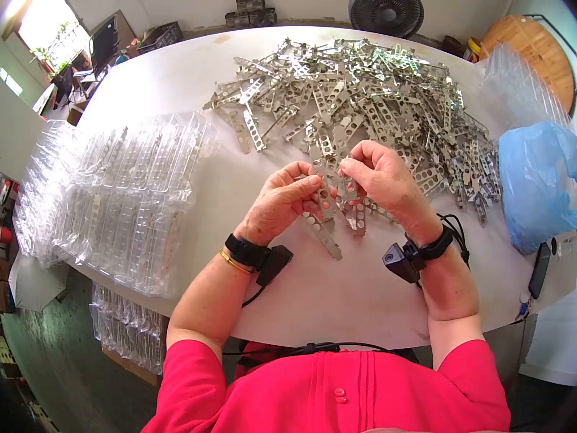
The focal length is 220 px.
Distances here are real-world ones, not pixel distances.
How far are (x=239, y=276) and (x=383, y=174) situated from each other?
25.1cm

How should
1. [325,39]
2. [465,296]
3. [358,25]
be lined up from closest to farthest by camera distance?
[465,296] < [325,39] < [358,25]

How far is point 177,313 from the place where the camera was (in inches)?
11.61

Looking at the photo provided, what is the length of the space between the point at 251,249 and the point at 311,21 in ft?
7.10

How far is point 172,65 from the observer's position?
58.0 cm

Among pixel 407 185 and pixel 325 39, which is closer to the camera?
pixel 407 185

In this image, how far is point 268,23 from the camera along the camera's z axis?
4.788ft

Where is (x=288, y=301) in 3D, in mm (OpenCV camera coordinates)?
(0, 143, 355)

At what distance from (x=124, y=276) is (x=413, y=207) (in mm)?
483

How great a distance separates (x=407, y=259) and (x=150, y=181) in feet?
1.46

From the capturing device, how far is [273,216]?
31.9cm

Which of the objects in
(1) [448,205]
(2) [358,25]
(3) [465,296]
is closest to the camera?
(3) [465,296]

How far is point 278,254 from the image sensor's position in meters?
0.34

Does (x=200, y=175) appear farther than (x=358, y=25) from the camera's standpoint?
No

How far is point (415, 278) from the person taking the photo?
0.27 metres

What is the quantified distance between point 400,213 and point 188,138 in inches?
15.07

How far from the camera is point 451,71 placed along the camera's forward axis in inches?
16.95

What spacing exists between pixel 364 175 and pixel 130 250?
0.41 meters

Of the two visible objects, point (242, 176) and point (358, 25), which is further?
point (358, 25)

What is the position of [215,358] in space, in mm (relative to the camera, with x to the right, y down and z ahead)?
(-110, 215, 271)

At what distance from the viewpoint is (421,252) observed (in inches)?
9.87

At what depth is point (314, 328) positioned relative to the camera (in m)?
0.34

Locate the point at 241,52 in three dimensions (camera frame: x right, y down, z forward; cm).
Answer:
(-14.1, -48.0, 50.9)
